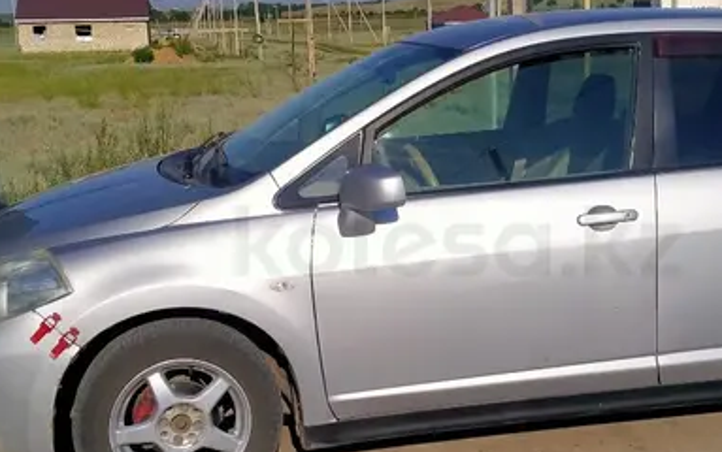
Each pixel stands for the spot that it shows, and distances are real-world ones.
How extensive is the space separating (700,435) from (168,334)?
2.25 meters

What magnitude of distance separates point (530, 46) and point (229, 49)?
5714 centimetres

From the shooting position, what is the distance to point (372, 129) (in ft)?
13.7

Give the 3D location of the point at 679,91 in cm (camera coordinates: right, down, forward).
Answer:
(124, -53, 435)

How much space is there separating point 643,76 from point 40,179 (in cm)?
794

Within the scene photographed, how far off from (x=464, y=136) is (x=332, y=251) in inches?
33.0

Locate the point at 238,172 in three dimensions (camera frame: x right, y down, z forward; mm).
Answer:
(-467, -206, 4421)

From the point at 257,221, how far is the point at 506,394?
44.3 inches

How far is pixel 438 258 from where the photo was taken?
4056 millimetres

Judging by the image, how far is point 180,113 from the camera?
22.1m

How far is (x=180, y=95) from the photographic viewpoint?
2858cm

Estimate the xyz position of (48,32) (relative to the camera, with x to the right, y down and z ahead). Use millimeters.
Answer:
(-19165, -11888, 72072)

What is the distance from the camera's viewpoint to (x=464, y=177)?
13.9ft

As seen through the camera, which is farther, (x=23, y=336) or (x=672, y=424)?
(x=672, y=424)

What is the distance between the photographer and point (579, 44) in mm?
4360

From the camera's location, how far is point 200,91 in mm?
29188

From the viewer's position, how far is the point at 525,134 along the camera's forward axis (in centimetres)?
441

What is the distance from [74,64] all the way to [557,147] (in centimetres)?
4870

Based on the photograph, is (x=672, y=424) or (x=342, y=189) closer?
(x=342, y=189)

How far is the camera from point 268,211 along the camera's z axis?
13.3 ft

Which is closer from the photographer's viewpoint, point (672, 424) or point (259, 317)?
point (259, 317)
